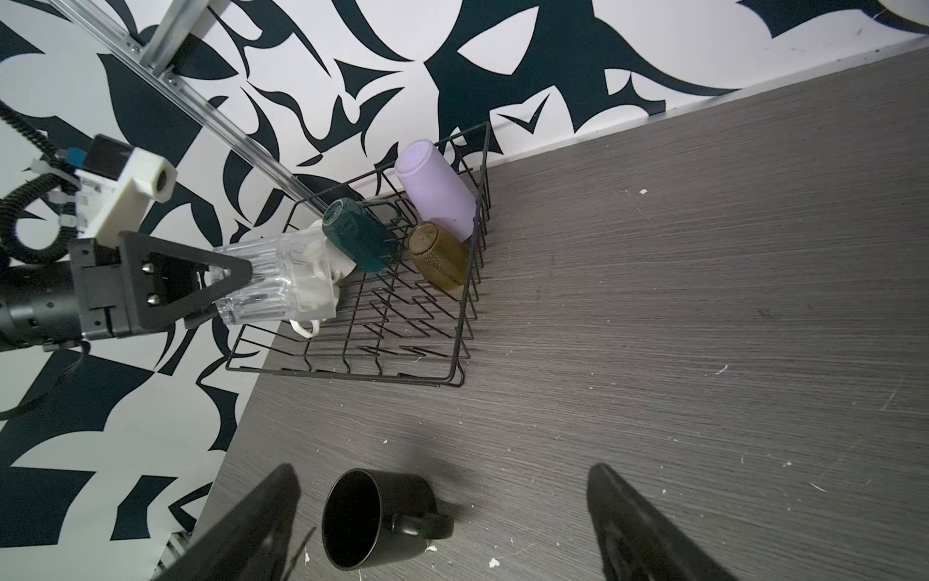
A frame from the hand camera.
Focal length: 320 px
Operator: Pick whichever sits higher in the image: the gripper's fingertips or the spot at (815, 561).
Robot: In the image, the gripper's fingertips appear higher than the spot at (815, 561).
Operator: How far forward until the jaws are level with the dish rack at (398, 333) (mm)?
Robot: That'd be 347 millimetres.
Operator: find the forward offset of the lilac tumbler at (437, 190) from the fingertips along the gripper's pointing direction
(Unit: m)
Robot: Something like 0.375 metres.
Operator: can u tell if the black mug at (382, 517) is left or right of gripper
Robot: Left, as far as I can tell.
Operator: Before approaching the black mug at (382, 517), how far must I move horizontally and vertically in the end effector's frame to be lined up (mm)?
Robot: In the gripper frame, pointing the fingers straight at the black mug at (382, 517) calls for a shift of 66 millimetres to the left and 222 millimetres down.
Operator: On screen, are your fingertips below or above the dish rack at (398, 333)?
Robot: In the picture, the fingertips are below the dish rack at (398, 333).
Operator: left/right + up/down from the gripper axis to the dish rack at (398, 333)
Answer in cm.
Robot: The alignment correction needed for the dish rack at (398, 333) in the end effector's frame is 8.1 centimetres to the left and 18.0 centimetres down.
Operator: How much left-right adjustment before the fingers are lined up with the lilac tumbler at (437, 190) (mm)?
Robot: That's 21 millimetres to the left.
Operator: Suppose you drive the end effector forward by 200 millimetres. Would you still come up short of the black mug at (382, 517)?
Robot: no
